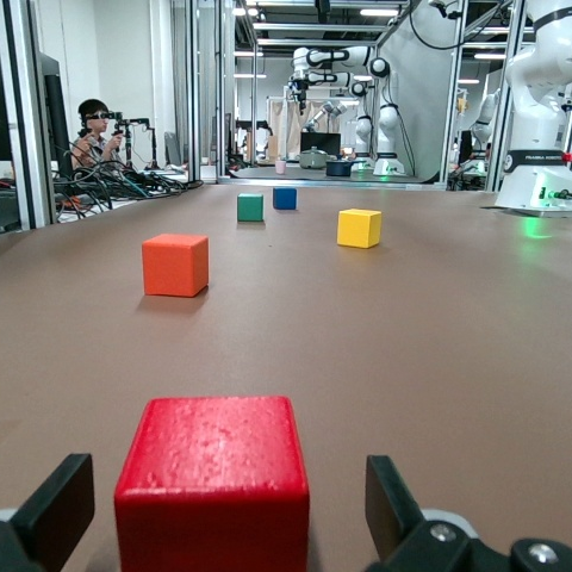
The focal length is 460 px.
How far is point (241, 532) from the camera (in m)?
0.114
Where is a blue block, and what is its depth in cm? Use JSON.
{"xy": [284, 196], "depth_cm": 113.2}
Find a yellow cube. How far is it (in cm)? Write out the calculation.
Location: (358, 225)
Edges: (337, 226), (380, 230)
Apparent size = sqrt((380 - 337)**2 + (230 - 226)**2) = 43 px
True size ~ 6.3 cm
Depth = focal length * true size / apparent size = 460 * 6.3 / 43 = 67.4 cm
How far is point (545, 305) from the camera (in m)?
0.419
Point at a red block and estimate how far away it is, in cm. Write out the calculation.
Location: (212, 495)
Edges: (117, 484), (306, 484)
Apparent size = 306 - 117 = 189 px
True size ~ 4.8 cm
Depth = focal length * true size / apparent size = 460 * 4.8 / 189 = 11.7 cm
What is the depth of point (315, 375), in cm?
27.7
